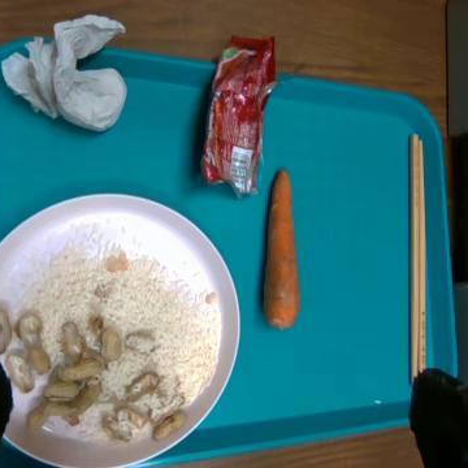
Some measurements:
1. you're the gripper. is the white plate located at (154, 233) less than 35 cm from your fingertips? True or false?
True
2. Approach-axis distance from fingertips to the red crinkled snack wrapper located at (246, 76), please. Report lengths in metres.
0.288 m
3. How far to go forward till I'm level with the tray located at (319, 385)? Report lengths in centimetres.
19.7 cm
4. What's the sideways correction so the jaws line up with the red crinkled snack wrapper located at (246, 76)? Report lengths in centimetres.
2.8 cm to the right
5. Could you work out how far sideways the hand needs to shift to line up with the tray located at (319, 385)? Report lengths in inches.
3.6 in to the right
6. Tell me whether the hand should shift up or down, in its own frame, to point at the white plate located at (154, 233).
Down
